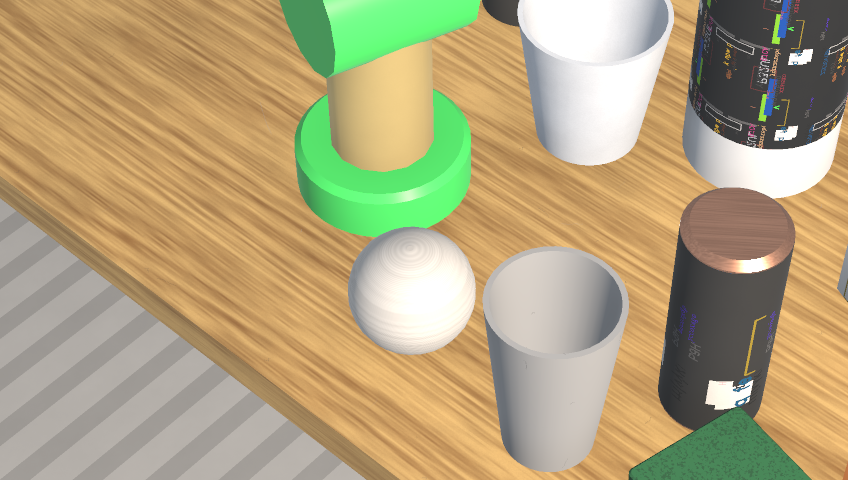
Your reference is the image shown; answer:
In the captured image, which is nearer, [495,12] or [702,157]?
[702,157]

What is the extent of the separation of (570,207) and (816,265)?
140 mm

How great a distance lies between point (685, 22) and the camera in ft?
3.647

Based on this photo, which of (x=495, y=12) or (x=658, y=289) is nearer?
(x=658, y=289)

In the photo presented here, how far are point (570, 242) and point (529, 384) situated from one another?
7.08 inches

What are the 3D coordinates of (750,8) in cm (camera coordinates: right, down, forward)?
(16.8, -11.9, 91.5)

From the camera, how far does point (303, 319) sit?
0.960 m

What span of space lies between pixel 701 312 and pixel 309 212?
267mm

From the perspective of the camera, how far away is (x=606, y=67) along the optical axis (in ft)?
3.138

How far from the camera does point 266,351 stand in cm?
94.6

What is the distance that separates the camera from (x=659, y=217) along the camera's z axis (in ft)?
3.293

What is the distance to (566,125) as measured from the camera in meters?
1.005

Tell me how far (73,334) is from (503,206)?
0.997 meters

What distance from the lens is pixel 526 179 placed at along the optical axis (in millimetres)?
1025

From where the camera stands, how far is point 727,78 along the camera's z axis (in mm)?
958

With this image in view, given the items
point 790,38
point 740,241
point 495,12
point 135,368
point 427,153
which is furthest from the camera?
point 135,368

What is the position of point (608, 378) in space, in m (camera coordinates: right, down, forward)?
(0.088, 0.066, 0.847)
